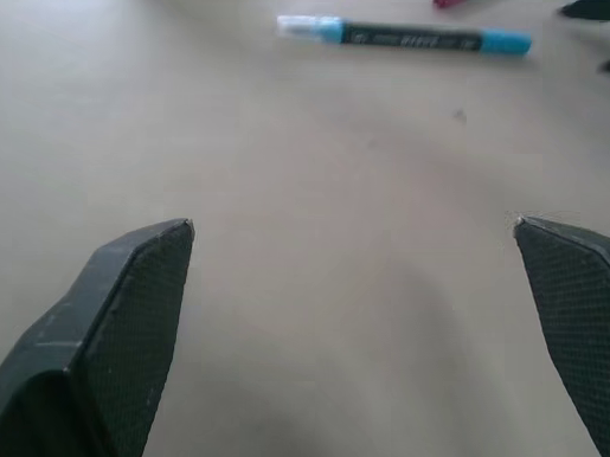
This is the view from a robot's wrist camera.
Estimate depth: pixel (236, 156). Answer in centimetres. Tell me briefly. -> In camera coordinates, pixel (236, 156) has a depth of 15.2 centimetres.
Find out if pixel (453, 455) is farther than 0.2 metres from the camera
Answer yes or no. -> no
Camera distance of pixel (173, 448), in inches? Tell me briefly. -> Pixel (173, 448) appears at a camera distance of 3.3 inches.
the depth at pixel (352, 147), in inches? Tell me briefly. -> The distance between the lens and pixel (352, 147) is 6.5 inches.
